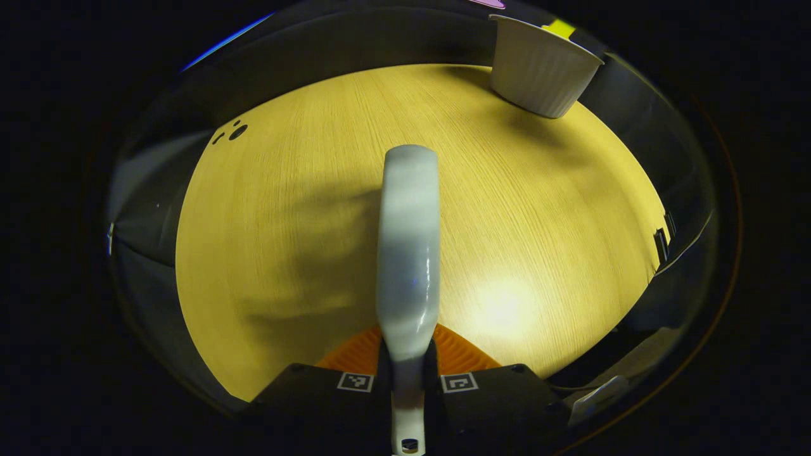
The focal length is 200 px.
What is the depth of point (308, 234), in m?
0.19
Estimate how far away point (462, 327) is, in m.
0.16
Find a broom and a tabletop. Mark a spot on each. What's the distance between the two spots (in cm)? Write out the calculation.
Broom: pixel (408, 247), depth ≈ 10.9 cm
Tabletop: pixel (285, 253), depth ≈ 18.6 cm
Difference in the image plane ≈ 12.9 cm
Depth difference = 18.6 - 10.9 = 7.7 cm
Distance = √(difference in the image plane² + depth difference²) = √(12.9² + 7.7²) = 15.0 cm
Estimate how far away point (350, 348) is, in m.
0.10
